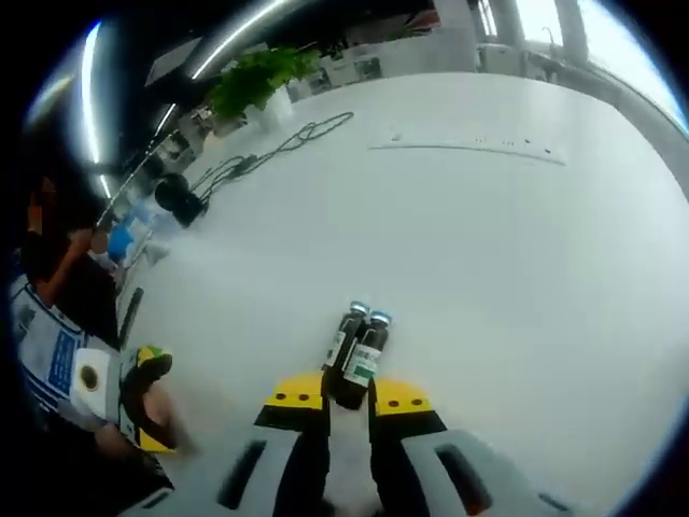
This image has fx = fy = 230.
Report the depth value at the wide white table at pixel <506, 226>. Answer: About 0.167 m.
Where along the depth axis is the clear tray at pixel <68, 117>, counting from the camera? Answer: I can't tell, because I don't see any clear tray.
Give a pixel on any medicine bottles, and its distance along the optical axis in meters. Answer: <359, 353>, 0.140 m
